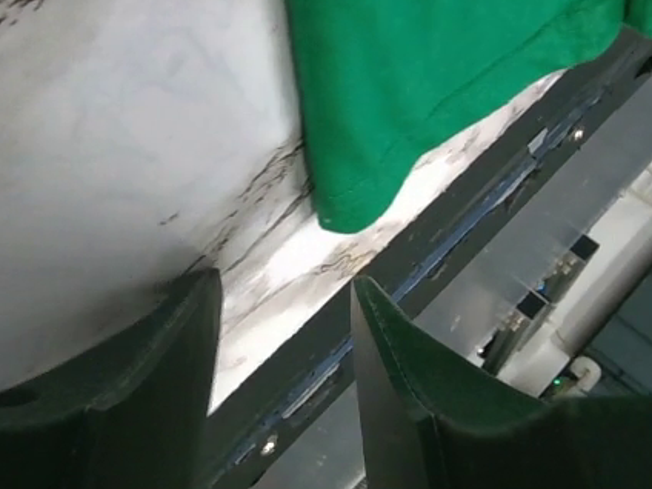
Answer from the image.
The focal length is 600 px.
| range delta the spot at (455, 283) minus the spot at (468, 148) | 15.2 centimetres |
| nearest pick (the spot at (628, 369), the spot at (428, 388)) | the spot at (428, 388) |
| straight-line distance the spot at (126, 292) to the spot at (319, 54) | 6.4 centimetres |
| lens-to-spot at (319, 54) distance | 11.3 centimetres |
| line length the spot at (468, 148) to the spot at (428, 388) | 17.2 centimetres |
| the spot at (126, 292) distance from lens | 12.9 centimetres |
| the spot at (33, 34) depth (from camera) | 7.5 centimetres |
